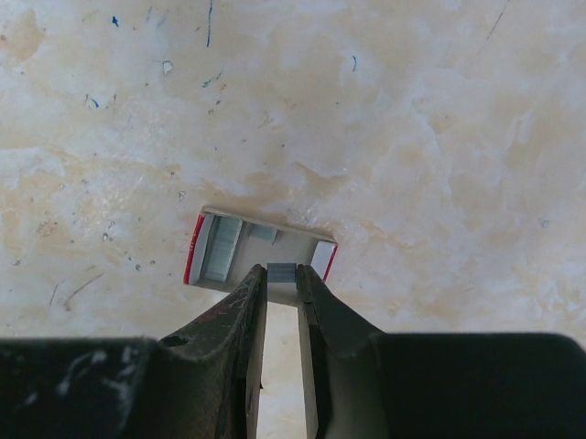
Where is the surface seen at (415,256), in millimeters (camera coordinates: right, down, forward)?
(66, 18, 194)

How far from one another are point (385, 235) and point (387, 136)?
0.05 m

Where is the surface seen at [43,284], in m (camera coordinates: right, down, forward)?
(-0.120, 0.030, 0.171)

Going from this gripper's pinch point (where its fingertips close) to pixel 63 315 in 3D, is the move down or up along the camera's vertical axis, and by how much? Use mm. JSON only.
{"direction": "down", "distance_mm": 26}

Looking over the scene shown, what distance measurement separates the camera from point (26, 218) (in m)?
0.16

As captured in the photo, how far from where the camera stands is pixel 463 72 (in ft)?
0.56

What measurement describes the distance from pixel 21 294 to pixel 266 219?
0.12 m

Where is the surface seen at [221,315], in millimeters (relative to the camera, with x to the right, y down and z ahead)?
(-18, 23, 90)

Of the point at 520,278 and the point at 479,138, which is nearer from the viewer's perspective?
the point at 479,138

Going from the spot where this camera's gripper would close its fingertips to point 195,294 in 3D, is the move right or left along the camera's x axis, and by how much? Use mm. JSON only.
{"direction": "left", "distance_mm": 46}

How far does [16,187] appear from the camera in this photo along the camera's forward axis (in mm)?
158

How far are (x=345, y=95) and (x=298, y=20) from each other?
0.125 ft

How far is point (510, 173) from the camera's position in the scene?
0.619 feet

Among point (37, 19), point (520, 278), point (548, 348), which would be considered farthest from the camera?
point (520, 278)

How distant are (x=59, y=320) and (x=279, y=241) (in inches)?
4.60

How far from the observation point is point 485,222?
19.4 cm

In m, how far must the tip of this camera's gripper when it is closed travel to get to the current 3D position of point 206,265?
0.05

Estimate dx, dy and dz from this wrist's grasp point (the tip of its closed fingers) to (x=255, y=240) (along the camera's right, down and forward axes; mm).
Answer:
(-15, -11, 30)

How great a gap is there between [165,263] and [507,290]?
0.19 meters

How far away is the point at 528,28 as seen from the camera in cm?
17.0

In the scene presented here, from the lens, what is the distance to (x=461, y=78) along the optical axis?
0.565 ft

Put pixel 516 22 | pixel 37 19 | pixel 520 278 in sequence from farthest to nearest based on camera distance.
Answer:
pixel 520 278, pixel 516 22, pixel 37 19

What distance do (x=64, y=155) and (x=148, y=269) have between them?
0.06 meters

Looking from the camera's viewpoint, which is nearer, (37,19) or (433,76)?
(37,19)

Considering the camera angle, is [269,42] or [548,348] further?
[269,42]

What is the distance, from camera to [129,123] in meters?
0.16

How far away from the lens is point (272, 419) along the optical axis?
21.0 centimetres
